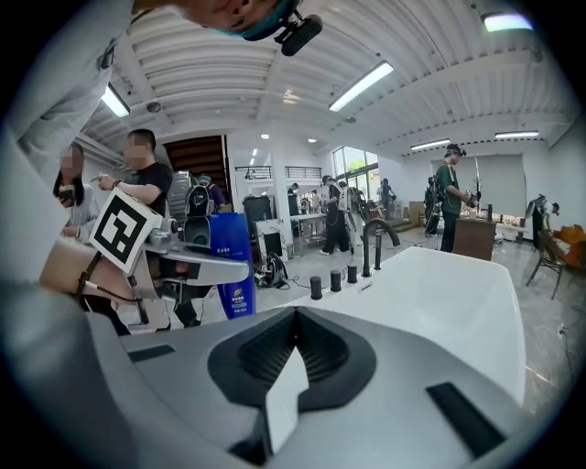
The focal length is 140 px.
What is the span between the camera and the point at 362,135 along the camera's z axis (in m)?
3.125

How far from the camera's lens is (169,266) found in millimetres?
120

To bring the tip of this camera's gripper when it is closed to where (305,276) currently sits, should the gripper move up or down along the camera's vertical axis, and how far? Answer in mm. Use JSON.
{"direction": "down", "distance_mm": 531}

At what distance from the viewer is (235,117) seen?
6.824 ft

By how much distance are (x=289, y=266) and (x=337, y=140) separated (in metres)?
3.454

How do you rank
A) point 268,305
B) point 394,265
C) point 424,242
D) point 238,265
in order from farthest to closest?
point 424,242, point 268,305, point 394,265, point 238,265

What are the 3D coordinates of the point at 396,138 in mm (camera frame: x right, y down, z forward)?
(3024, -2964, 3076)

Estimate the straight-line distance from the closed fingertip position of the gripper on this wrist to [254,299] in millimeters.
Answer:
108

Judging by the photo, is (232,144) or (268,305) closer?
(268,305)

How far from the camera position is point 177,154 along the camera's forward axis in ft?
7.502

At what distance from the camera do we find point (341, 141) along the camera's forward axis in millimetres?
3246

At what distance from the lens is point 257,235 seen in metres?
2.249

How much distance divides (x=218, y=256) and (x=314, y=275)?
1956mm

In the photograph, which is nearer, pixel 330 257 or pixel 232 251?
pixel 232 251

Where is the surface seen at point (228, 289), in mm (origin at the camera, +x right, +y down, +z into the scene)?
(-92, 71, 171)

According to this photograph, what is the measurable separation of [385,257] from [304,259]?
155.5cm

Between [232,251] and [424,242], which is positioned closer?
[232,251]

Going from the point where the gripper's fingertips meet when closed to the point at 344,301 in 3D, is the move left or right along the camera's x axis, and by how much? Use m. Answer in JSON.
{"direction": "right", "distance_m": 0.198}

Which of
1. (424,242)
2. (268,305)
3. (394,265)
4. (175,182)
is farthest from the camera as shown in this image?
(424,242)

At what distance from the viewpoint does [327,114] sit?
2.318m

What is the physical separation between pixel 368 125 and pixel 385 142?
1.280 meters

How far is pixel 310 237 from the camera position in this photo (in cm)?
325.5

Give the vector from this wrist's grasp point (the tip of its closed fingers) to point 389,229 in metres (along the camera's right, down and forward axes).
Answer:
(0.339, -0.080, 0.326)

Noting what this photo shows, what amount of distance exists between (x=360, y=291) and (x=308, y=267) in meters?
1.769

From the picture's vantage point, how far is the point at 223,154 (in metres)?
2.860

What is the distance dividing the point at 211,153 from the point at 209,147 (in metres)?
0.178

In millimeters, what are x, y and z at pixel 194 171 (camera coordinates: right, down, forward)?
(-2541, -1646, 2822)
